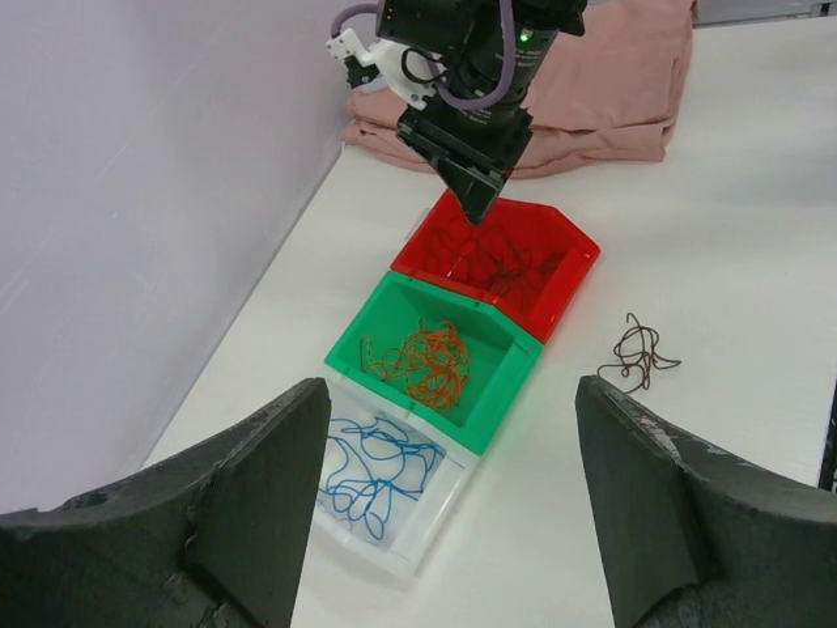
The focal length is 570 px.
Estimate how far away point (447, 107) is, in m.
0.431
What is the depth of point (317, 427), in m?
0.134
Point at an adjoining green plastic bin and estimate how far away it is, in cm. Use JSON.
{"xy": [505, 349], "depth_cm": 57.8}
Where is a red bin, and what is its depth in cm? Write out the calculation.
Pixel: (513, 262)
Opposite edges: (426, 216), (577, 289)
Span in the image = √((577 - 426)² + (289 - 216)²) = 168 px
Real span ≈ 18.4 cm
Distance from the camera = focal length · real span / span in the image = 570 · 18.4 / 168 = 62.4 cm
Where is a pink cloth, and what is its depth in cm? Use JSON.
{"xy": [602, 104], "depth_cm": 70.0}
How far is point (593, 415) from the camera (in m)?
0.129
